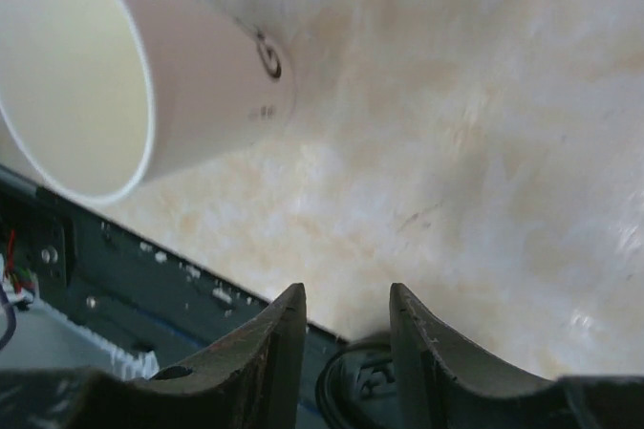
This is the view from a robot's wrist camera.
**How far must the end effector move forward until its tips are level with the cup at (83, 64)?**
9.1 centimetres

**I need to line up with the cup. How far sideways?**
11.6 centimetres left

